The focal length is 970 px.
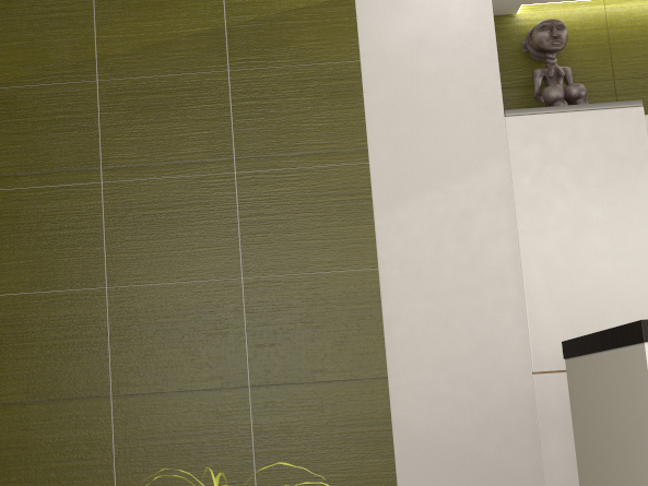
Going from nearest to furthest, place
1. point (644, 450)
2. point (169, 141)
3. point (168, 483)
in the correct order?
1. point (644, 450)
2. point (168, 483)
3. point (169, 141)

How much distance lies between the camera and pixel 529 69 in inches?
172

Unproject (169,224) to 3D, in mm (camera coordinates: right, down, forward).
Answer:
(-594, -72, 3708)

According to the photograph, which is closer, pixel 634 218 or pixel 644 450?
pixel 644 450

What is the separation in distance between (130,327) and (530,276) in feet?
5.01

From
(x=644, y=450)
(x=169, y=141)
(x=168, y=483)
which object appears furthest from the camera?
(x=169, y=141)

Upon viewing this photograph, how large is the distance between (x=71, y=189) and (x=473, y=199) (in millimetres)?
1554

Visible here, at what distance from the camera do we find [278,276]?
3.69 m

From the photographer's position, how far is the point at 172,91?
12.5 feet

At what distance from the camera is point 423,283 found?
12.2 ft

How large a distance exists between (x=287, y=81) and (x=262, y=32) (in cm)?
23

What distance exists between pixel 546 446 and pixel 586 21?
76.3 inches

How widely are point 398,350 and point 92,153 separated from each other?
4.61 ft

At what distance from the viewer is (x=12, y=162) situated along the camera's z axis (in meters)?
3.73

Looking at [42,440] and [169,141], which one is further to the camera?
[169,141]

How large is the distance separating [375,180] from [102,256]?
109cm

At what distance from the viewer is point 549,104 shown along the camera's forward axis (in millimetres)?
4093

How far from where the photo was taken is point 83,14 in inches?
151

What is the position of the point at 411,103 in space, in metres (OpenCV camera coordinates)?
(0.34, -0.54, 3.84)

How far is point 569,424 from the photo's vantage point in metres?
3.64

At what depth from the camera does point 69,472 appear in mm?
3524

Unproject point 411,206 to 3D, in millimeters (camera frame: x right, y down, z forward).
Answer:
(333, -137, 3762)
